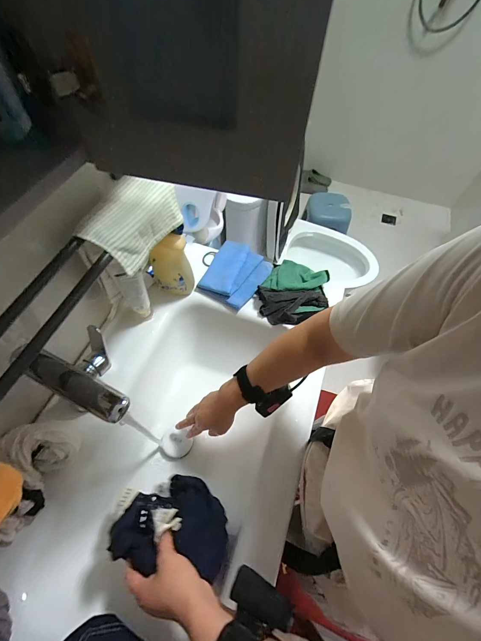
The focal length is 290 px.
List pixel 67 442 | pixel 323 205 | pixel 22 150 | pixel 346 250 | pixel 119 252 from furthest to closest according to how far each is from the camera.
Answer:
pixel 323 205
pixel 346 250
pixel 67 442
pixel 119 252
pixel 22 150

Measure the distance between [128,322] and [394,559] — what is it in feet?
1.83

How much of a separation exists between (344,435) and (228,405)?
0.630 feet

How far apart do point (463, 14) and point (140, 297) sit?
5.508ft

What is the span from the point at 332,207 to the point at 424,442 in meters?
1.47

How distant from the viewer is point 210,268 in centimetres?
69.4

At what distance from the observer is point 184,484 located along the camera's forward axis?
46.4cm

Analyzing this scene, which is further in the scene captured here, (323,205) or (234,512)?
(323,205)

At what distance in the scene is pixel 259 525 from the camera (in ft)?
1.62

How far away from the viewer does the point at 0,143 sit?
276mm

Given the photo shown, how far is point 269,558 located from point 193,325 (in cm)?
45.6

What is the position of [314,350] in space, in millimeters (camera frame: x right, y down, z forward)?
(99, 42, 390)

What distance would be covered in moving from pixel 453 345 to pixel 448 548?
0.453 feet

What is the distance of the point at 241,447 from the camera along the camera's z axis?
22.76 inches

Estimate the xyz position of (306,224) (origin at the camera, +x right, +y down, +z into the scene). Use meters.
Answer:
(0.290, -0.423, 1.310)

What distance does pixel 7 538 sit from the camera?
15.67 inches

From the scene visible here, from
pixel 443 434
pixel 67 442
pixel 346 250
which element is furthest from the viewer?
pixel 346 250

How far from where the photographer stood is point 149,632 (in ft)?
1.20

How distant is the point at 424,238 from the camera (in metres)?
1.80

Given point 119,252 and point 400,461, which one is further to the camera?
point 119,252

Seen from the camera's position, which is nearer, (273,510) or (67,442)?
(67,442)

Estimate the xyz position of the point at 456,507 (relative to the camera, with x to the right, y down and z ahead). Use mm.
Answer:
(144, 126, 187)

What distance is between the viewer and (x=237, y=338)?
654 millimetres
